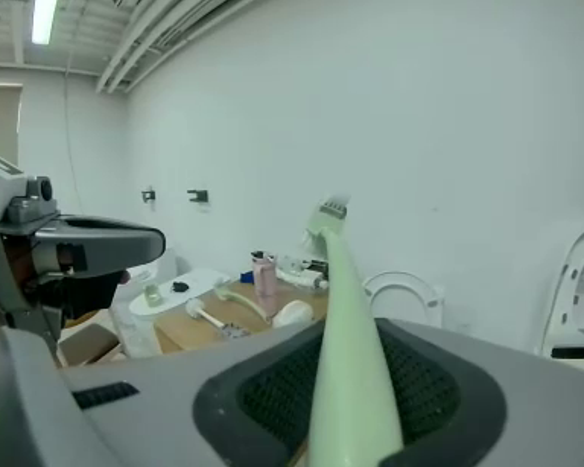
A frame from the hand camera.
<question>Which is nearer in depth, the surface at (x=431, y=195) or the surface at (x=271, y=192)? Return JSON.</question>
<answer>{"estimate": "surface at (x=431, y=195)"}</answer>
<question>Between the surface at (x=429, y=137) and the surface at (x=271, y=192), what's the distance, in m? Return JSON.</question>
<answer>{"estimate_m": 1.01}</answer>
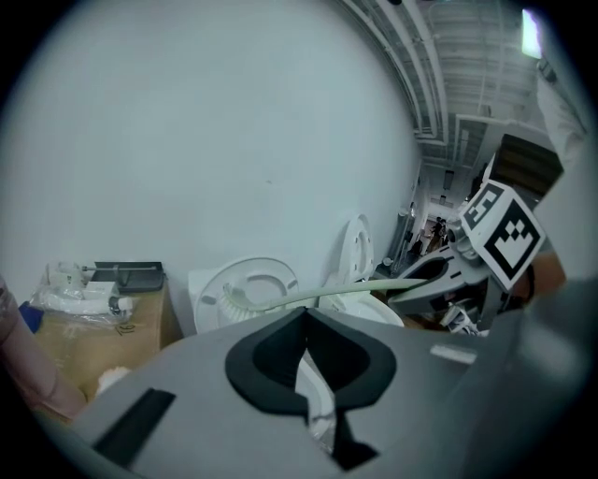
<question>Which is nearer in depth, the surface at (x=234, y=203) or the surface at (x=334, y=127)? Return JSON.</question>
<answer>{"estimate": "surface at (x=234, y=203)"}</answer>
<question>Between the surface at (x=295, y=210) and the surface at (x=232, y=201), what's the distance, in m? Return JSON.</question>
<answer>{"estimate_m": 0.32}</answer>
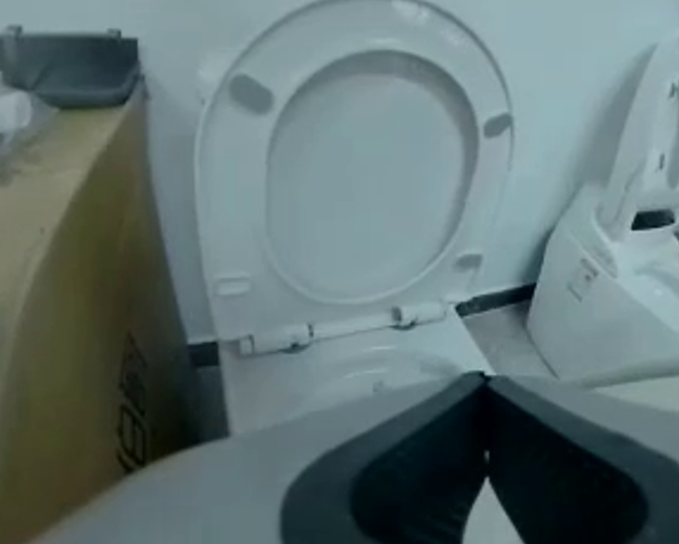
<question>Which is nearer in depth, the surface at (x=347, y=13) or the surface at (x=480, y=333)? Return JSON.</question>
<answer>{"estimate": "surface at (x=347, y=13)"}</answer>
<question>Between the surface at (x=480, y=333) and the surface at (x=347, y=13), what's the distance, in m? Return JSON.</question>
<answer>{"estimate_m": 1.02}</answer>
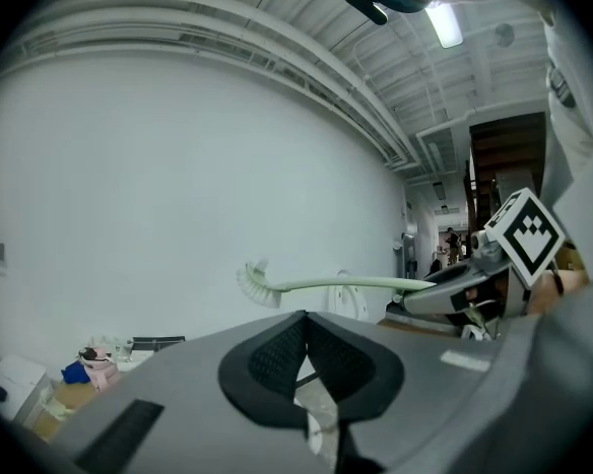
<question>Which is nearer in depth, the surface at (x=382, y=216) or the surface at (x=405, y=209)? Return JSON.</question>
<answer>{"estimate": "surface at (x=382, y=216)"}</answer>
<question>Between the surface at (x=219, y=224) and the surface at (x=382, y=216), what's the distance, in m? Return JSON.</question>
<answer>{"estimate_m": 1.96}</answer>
